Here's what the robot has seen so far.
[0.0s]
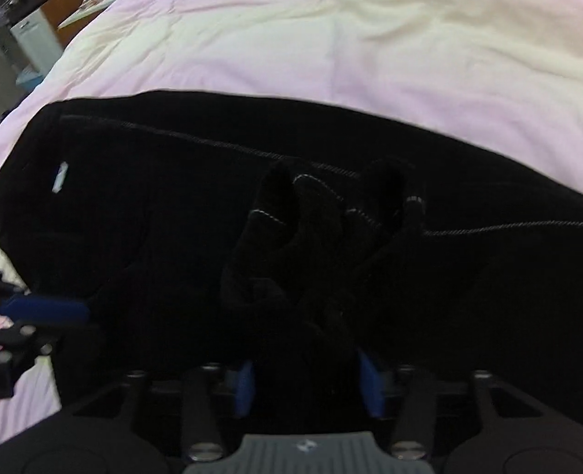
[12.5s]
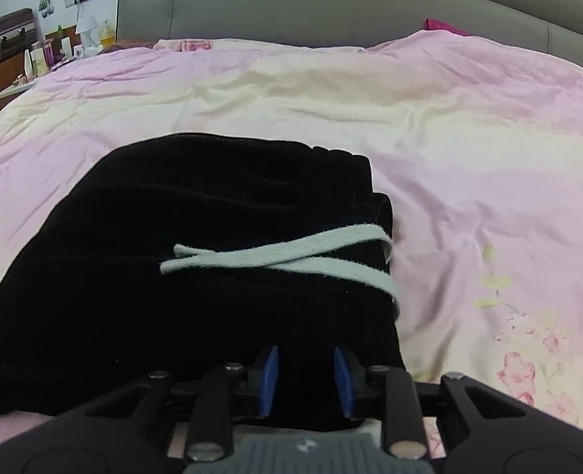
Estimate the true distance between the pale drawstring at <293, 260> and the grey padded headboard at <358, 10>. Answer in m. 0.988 metres.
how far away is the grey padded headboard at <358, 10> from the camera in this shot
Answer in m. 0.858 metres.
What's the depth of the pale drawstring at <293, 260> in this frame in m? 0.188 metres.
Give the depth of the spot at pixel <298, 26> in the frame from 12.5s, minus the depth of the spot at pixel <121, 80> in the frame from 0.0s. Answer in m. 0.479 metres.
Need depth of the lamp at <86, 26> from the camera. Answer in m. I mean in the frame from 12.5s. 1.202 metres.
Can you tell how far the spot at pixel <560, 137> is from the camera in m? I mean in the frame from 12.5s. 0.458 metres.
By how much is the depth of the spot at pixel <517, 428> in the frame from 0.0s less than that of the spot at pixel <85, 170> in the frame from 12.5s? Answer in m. 0.359 metres.
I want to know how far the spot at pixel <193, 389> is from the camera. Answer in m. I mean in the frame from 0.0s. 0.080 metres.
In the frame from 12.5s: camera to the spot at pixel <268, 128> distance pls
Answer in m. 0.454 metres.
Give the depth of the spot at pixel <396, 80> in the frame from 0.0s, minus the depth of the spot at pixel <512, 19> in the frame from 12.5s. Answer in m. -0.443 metres.
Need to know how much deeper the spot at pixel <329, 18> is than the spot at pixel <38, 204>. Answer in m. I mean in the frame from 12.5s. 0.520 metres.
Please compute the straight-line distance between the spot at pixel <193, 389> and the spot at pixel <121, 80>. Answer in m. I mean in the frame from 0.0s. 0.508 metres.
